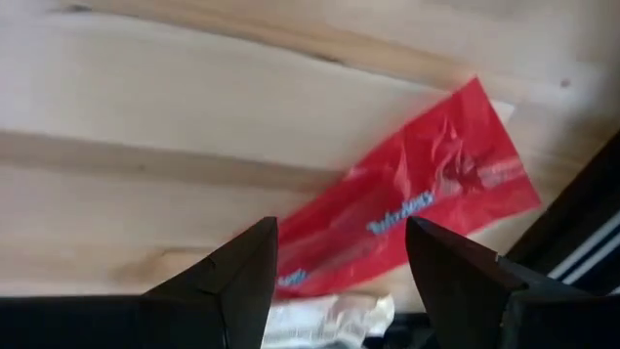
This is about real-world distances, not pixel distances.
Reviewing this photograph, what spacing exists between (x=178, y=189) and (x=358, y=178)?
0.060 meters

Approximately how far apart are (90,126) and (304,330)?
11.2cm

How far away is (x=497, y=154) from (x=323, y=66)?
66 mm

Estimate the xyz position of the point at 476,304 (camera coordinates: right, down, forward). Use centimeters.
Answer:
(3.6, 2.8, 6.6)

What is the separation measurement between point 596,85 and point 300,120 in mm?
95

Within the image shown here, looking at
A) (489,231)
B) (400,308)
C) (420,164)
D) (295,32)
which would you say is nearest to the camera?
(295,32)

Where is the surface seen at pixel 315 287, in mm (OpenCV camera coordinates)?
(2, 46, 129)

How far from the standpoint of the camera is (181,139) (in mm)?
92

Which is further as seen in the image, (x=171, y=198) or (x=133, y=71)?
(x=171, y=198)

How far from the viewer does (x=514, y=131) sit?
10.6 cm

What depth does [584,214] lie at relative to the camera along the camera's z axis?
0.407 feet

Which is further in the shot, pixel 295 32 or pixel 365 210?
pixel 365 210

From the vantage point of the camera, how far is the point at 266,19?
75 millimetres

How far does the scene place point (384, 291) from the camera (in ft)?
0.504

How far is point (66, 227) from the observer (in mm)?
108

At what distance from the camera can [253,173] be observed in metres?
0.103

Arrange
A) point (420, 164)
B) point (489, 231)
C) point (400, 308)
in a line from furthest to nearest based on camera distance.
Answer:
point (400, 308) > point (489, 231) > point (420, 164)

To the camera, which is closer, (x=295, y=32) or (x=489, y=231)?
(x=295, y=32)

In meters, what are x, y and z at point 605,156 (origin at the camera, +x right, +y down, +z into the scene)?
(0.112, -0.007, 0.116)

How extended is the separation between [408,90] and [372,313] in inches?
4.21

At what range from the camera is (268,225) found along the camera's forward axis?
0.319 ft

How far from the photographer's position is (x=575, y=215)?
12.6cm

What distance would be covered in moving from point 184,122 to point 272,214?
0.045 metres
